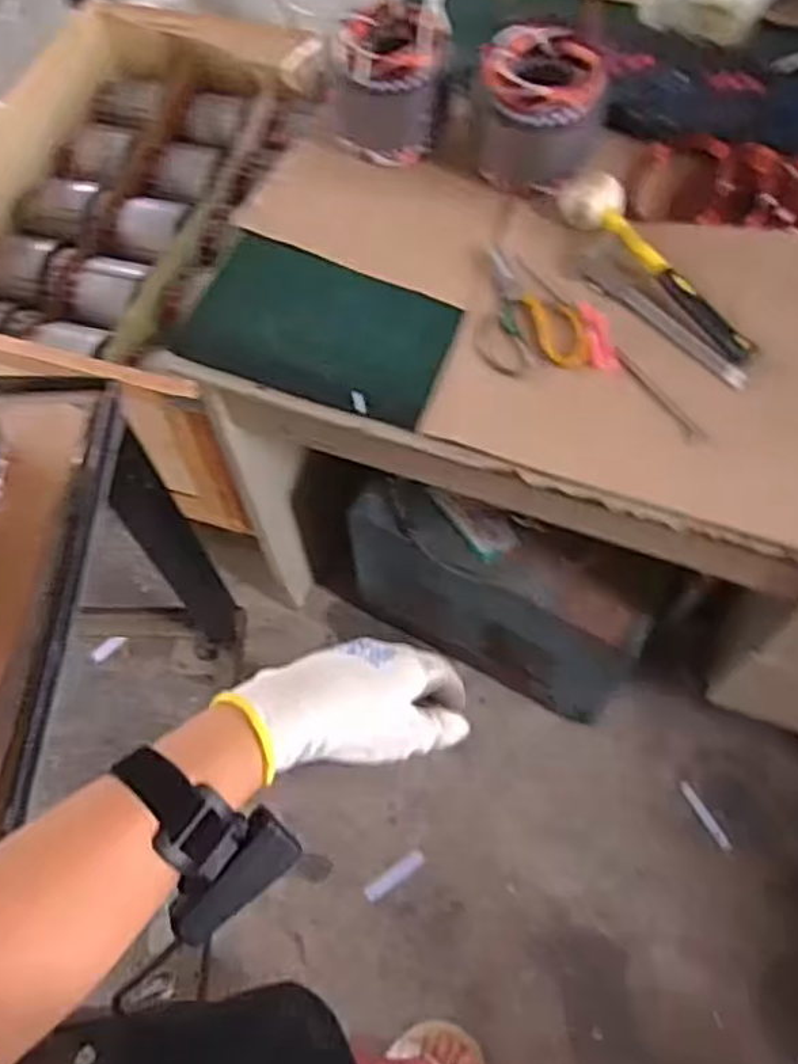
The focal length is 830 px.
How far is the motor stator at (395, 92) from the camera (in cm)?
100.5
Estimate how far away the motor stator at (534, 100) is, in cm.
97.9
